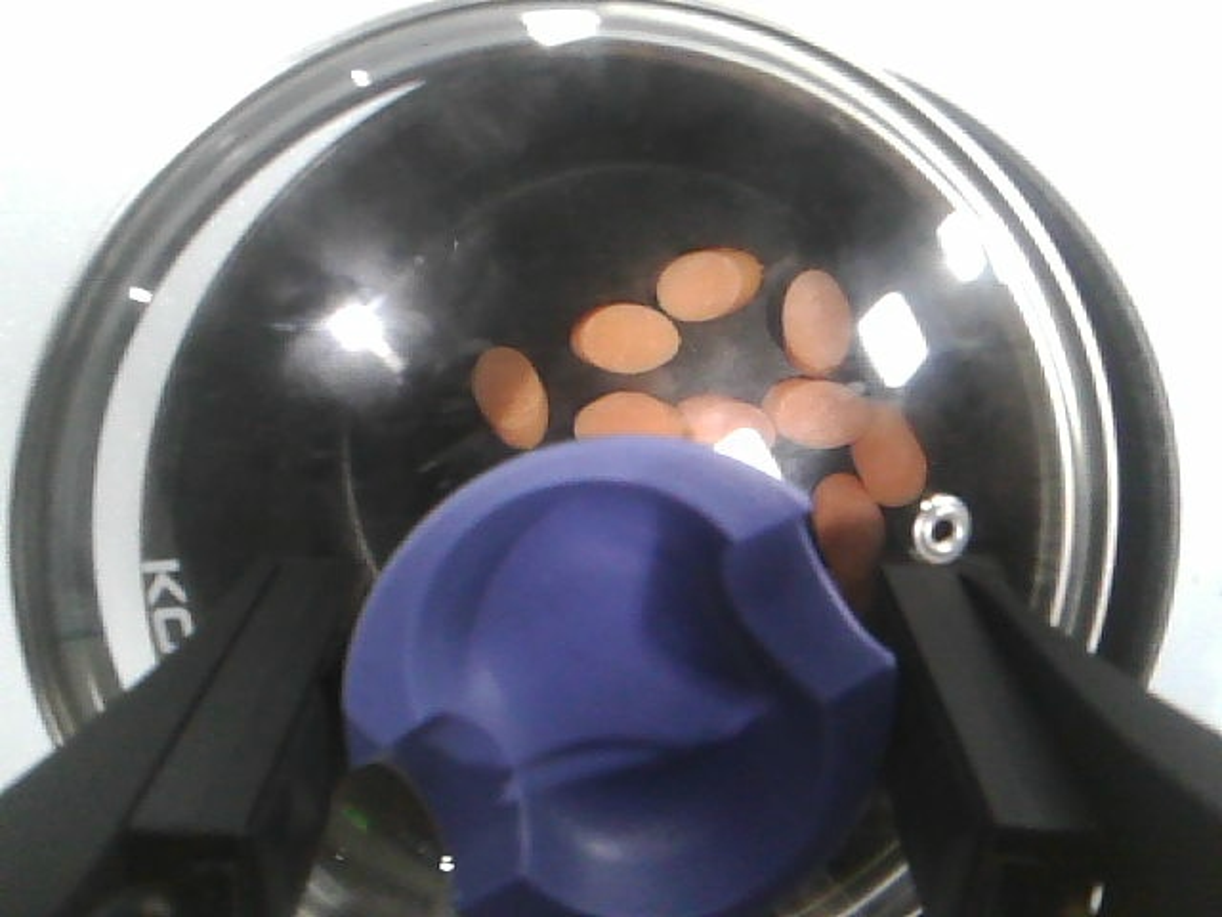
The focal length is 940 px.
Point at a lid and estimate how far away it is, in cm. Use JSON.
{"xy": [346, 314], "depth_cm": 21.9}
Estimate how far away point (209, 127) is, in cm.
19.5
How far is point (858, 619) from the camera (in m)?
0.105
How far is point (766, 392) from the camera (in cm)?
22.5
